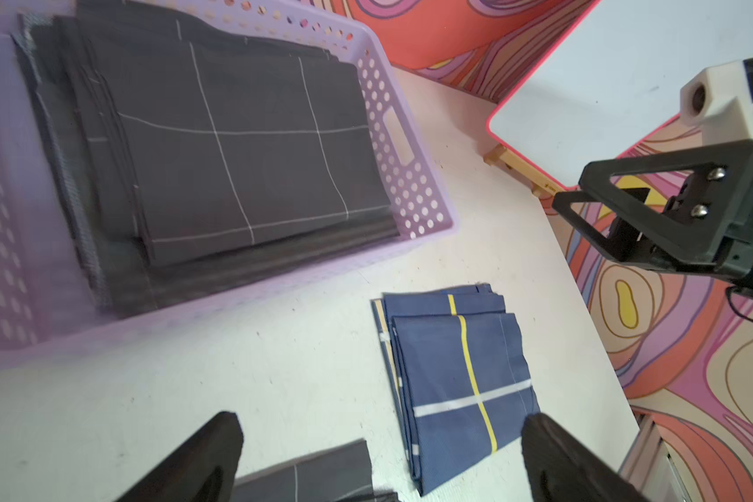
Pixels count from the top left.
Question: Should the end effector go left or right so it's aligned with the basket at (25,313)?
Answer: left

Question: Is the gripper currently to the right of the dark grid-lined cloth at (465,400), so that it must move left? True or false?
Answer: false

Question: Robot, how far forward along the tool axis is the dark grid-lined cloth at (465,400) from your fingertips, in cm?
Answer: 17.2

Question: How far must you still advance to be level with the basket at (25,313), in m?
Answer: 0.072

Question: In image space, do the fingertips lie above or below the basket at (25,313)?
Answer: below

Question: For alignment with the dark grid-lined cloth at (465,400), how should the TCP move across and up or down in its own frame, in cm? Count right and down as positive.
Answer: [9.8, 19.4]

